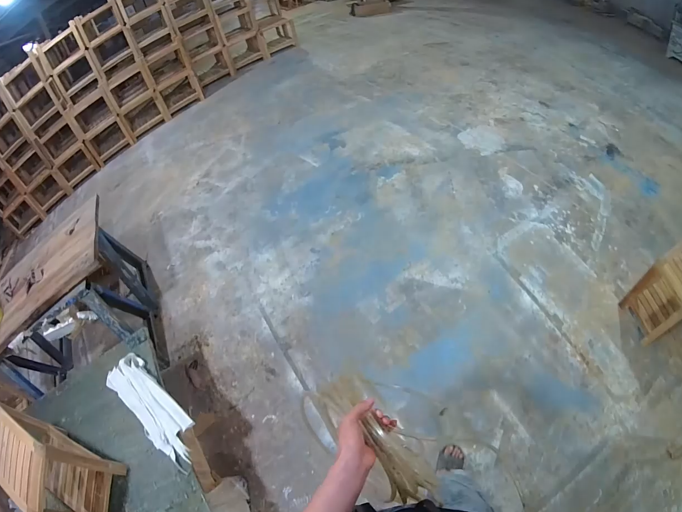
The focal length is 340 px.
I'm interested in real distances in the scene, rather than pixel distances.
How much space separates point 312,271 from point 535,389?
1301 millimetres

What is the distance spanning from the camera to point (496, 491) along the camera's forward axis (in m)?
1.029

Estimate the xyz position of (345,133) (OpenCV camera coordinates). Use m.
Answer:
(0.033, -0.940, 2.523)

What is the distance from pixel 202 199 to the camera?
233.7cm

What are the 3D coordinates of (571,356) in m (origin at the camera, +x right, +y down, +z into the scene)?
(1.094, 0.488, 1.309)

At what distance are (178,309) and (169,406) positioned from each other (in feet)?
2.904

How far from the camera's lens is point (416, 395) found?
1375 millimetres

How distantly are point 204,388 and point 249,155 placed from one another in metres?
1.786

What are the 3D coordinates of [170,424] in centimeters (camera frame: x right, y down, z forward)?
(-61.5, 60.2, 100.7)

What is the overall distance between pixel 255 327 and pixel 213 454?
692 millimetres

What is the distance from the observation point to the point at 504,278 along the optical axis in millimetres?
1659

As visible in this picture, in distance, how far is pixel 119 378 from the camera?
3.720 feet

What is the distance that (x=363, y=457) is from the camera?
1.488ft

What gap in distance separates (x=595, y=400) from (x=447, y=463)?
0.750 m

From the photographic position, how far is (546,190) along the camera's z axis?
6.279 ft

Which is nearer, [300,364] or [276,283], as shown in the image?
[300,364]

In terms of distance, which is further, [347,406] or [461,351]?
[461,351]

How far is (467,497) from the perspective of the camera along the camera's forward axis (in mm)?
562

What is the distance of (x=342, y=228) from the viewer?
202.9 centimetres

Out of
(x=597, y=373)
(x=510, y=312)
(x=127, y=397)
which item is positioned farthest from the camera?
(x=510, y=312)

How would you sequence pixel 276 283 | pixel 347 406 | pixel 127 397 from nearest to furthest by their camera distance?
1. pixel 347 406
2. pixel 127 397
3. pixel 276 283

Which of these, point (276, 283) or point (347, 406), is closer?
point (347, 406)

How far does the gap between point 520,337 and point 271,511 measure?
1.388m
